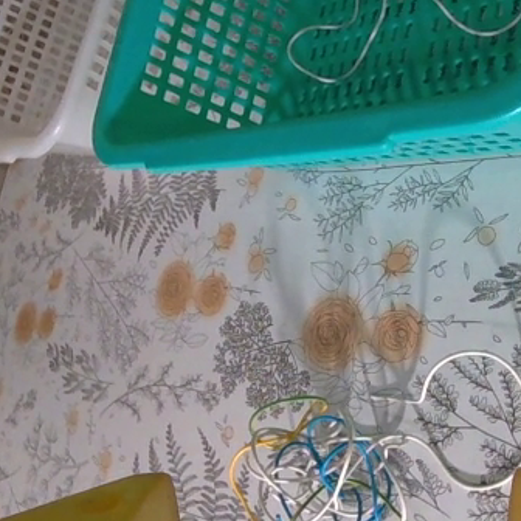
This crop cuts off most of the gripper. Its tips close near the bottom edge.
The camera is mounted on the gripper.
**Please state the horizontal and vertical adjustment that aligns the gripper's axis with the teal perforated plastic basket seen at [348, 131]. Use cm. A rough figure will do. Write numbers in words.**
Zero centimetres to the right, then three centimetres up

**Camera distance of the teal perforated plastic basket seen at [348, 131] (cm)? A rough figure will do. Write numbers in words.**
Twenty-one centimetres

